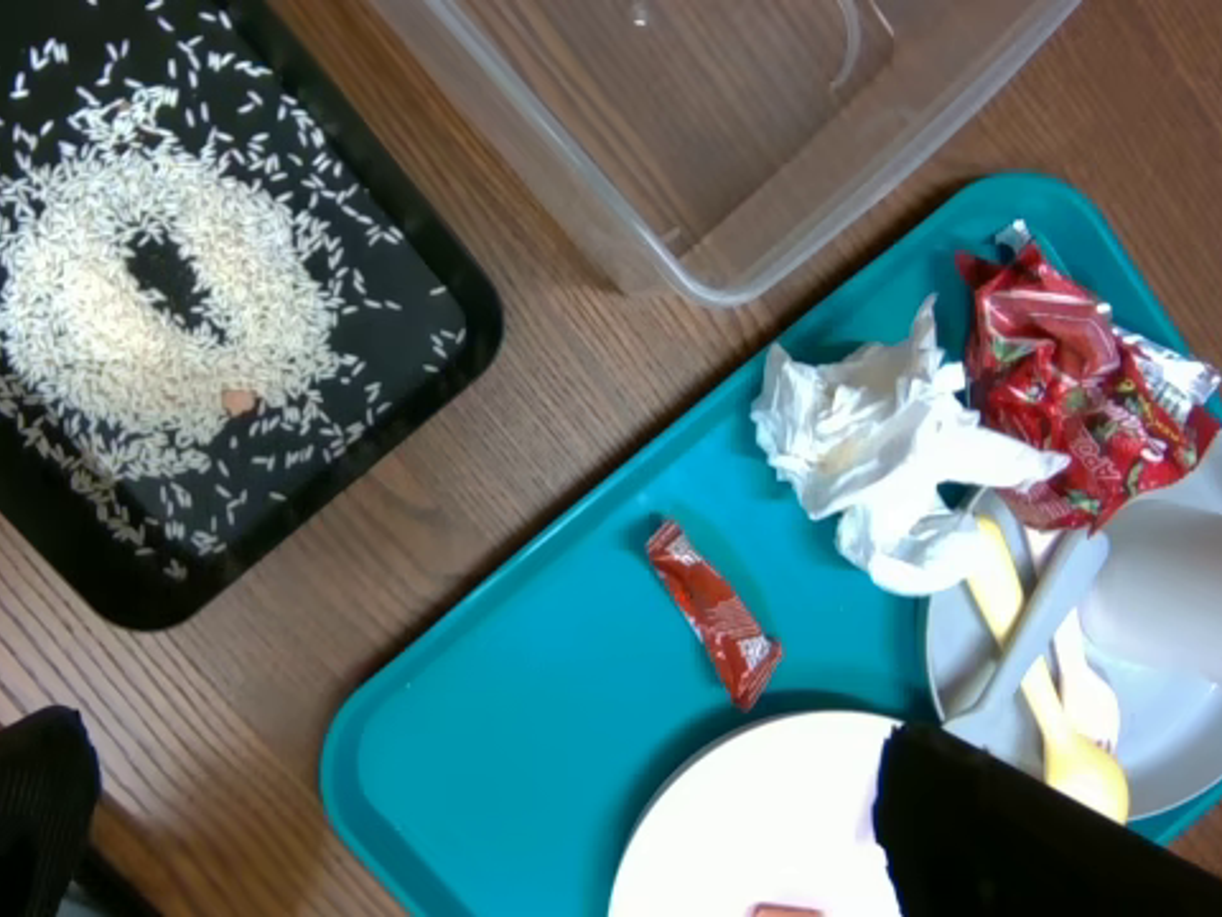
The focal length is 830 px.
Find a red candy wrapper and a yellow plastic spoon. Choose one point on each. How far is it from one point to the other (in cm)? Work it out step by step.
Red candy wrapper: at (744, 650), depth ≈ 34.8 cm
Yellow plastic spoon: at (1083, 767), depth ≈ 36.0 cm
Difference across the image ≈ 16.3 cm
Depth difference = 36.0 − 34.8 = 1.2 cm
Straight-line distance = √(difference across the image² + depth difference²) = √(16.3² + 1.2²) = 16.3 cm
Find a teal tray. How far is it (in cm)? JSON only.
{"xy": [512, 739], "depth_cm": 35.8}
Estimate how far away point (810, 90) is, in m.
0.345
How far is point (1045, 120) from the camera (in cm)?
35.7
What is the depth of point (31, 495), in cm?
32.3
